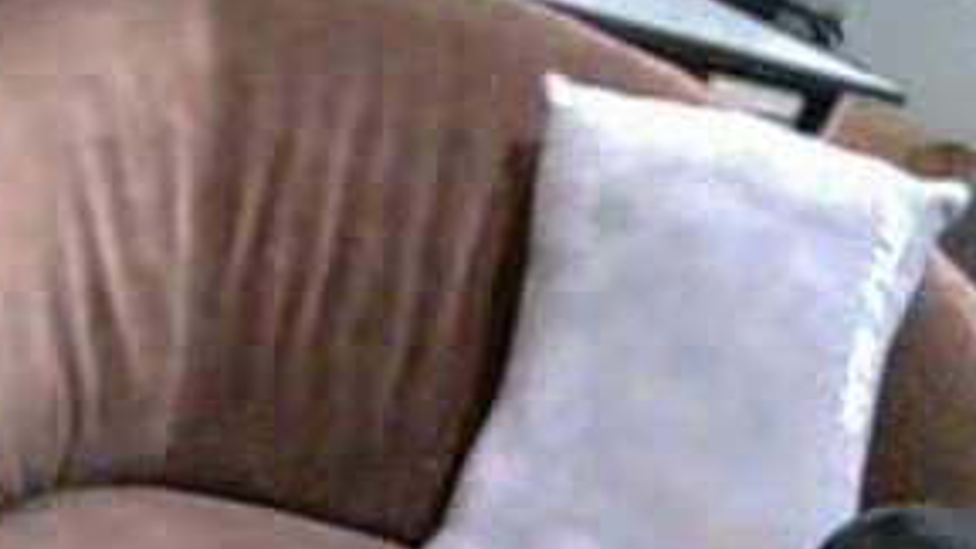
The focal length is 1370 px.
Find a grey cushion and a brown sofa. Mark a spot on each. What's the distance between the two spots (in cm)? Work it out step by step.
Grey cushion: at (665, 459), depth ≈ 81.4 cm
Brown sofa: at (42, 282), depth ≈ 82.7 cm
Difference across the image ≈ 38.7 cm
Depth difference = 82.7 − 81.4 = 1.3 cm
Total distance = √(difference across the image² + depth difference²) = √(38.7² + 1.3²) = 38.7 cm
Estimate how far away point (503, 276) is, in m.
0.97
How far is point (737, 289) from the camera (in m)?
0.83
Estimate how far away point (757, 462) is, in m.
0.81
